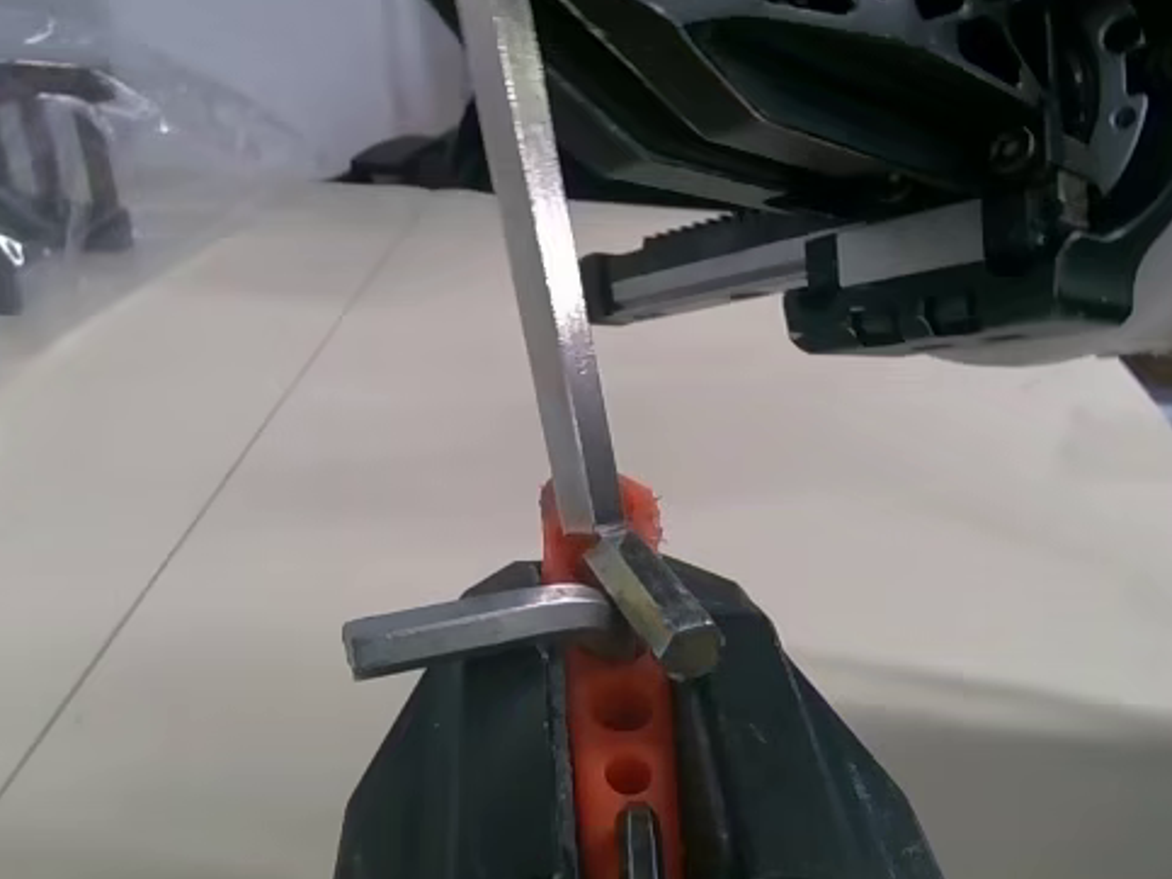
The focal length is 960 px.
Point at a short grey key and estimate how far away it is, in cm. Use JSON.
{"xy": [447, 639], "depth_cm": 7.2}
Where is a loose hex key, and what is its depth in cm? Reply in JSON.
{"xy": [547, 338], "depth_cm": 7.5}
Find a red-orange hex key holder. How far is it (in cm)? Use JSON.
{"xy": [598, 727], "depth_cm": 7.2}
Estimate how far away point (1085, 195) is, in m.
0.107
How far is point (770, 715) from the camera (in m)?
0.068
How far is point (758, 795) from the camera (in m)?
0.062
